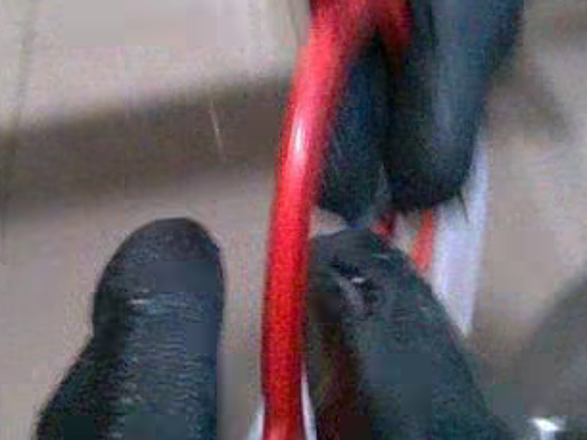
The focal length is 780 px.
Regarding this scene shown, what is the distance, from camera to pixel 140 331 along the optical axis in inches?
2.75

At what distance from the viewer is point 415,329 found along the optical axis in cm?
7.3

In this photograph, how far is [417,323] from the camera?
7.4 cm

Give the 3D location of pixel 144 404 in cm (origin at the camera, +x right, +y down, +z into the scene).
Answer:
(-1.2, 1.5, 6.3)

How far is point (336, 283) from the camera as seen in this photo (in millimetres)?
79

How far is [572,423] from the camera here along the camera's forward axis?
558mm

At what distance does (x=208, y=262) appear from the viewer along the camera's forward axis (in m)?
0.082

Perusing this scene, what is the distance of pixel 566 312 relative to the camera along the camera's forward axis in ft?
1.720

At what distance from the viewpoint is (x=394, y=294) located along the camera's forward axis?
0.077 meters

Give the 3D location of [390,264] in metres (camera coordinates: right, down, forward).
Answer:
(0.009, 0.004, 0.080)

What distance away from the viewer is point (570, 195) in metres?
1.155
